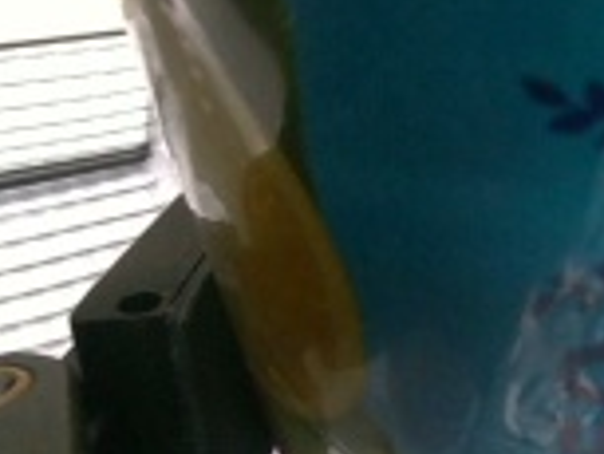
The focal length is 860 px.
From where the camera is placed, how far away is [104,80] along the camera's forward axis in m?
0.454

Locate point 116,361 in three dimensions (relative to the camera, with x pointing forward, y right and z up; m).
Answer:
(0.082, -0.016, -0.012)

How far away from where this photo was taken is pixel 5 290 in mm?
379

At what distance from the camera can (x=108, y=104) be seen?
0.447 meters

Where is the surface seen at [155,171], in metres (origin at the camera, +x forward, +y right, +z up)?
(0.436, -0.065, 0.025)

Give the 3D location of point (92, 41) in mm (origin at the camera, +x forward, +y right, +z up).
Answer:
(467, -98, 90)

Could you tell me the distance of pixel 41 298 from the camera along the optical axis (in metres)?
0.380

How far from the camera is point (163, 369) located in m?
0.081

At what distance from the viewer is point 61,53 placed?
46.0cm

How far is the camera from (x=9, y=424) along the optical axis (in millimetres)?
76

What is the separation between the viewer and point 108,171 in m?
0.431

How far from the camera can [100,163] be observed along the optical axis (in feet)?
1.423
